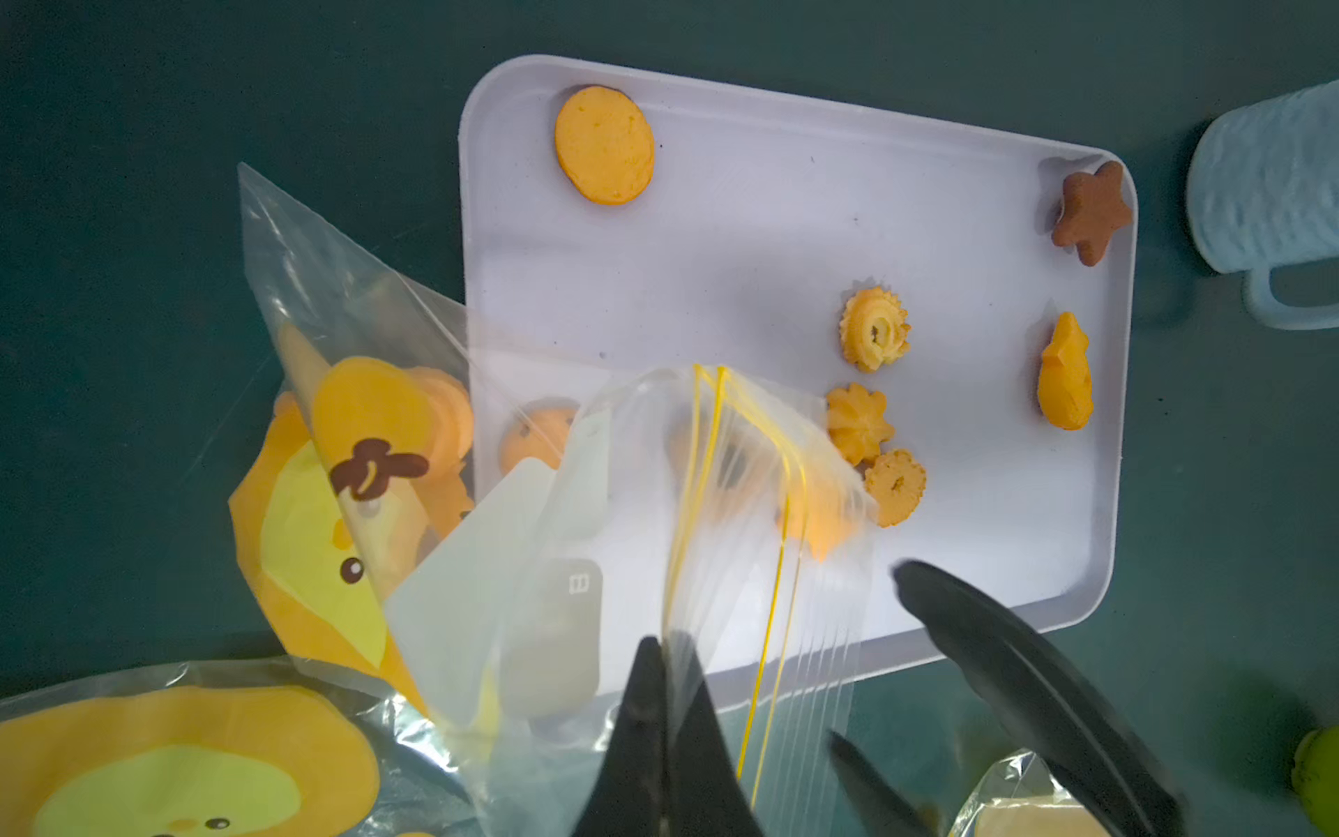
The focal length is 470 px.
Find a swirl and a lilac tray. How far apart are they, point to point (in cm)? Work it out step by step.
Swirl: at (874, 329), depth ≈ 24.1 cm
Lilac tray: at (725, 239), depth ≈ 21.6 cm
Gap across the image ≈ 8.7 cm
Depth gap = 24.1 - 21.6 = 2.5 cm
Distance = √(gap across the image² + depth gap²) = √(8.7² + 2.5²) = 9.1 cm
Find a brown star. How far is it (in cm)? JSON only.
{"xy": [1091, 210], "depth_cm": 26.3}
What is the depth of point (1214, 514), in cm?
34.4
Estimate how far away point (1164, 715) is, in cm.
34.5
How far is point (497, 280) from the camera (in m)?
0.188
